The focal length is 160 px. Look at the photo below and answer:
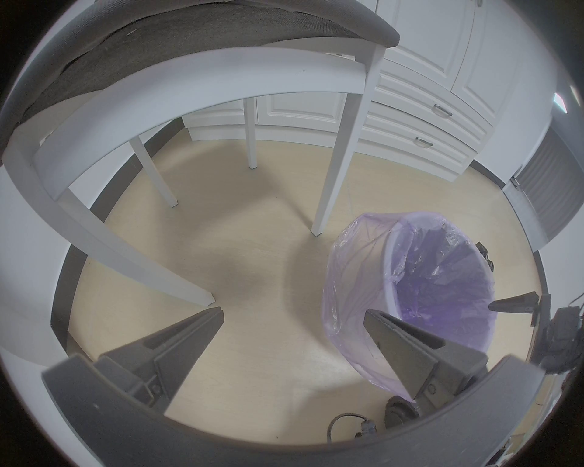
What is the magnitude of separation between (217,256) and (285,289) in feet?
0.65

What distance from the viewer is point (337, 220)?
0.48m

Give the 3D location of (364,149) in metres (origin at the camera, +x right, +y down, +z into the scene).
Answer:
(0.361, -0.425, 0.686)

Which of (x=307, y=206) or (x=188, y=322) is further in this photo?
(x=307, y=206)

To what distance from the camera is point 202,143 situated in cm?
68.5

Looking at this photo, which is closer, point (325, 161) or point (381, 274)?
point (381, 274)

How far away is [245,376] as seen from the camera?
253 millimetres

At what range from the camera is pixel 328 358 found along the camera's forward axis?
0.28 meters

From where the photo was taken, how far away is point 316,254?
41.4 centimetres

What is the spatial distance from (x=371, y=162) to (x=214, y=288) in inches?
32.27

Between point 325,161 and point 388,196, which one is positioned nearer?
point 388,196

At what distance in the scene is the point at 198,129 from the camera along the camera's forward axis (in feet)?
2.11

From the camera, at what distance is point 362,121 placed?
18.1cm

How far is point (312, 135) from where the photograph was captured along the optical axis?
2.185 feet

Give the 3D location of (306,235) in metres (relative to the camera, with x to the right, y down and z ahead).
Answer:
(0.040, 0.003, 0.441)

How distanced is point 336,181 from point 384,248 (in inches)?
6.34

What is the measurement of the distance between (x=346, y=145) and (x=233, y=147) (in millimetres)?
643

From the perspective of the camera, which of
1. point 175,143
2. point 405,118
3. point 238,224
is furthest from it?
point 175,143

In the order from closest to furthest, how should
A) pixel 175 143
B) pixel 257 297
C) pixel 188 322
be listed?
pixel 188 322, pixel 257 297, pixel 175 143

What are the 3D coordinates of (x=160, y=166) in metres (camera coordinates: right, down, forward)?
(-0.634, -0.329, 0.590)

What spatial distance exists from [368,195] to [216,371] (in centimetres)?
69.2

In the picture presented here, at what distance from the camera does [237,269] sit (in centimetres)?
37.9

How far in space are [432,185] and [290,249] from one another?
850 millimetres
